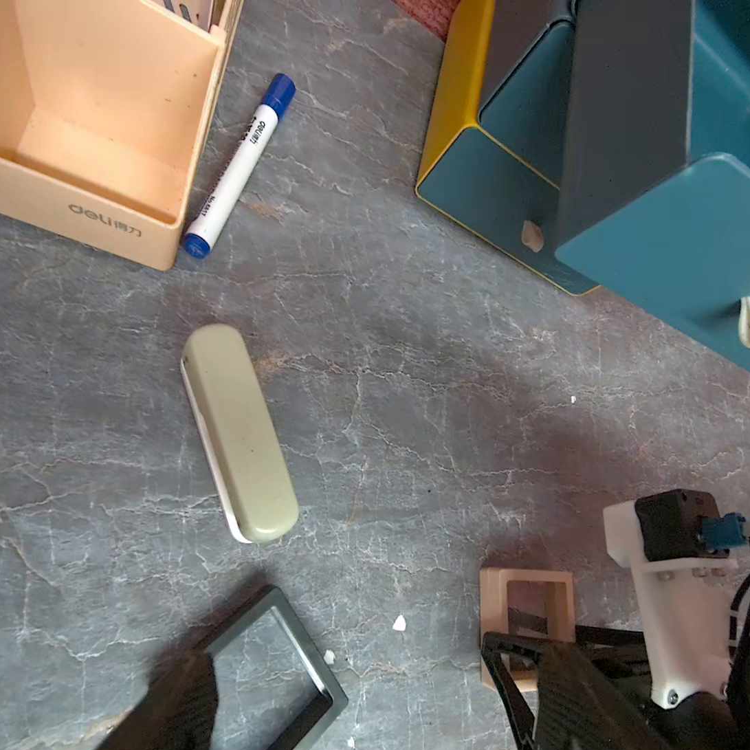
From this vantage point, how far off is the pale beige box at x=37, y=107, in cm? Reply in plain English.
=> Seen from the camera, the pale beige box at x=37, y=107 lies at a depth of 24.3 cm.
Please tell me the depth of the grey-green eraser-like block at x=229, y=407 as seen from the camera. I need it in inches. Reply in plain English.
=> Looking through the camera, the grey-green eraser-like block at x=229, y=407 is about 8.9 in away.
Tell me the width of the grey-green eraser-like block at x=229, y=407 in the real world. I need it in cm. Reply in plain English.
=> Width-wise, the grey-green eraser-like block at x=229, y=407 comes in at 3.5 cm.
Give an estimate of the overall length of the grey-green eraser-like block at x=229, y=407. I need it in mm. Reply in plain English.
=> The overall length of the grey-green eraser-like block at x=229, y=407 works out to 104 mm.
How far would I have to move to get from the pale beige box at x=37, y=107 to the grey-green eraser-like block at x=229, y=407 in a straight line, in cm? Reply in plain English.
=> Straight-line distance, the pale beige box at x=37, y=107 to the grey-green eraser-like block at x=229, y=407: 18.3 cm.
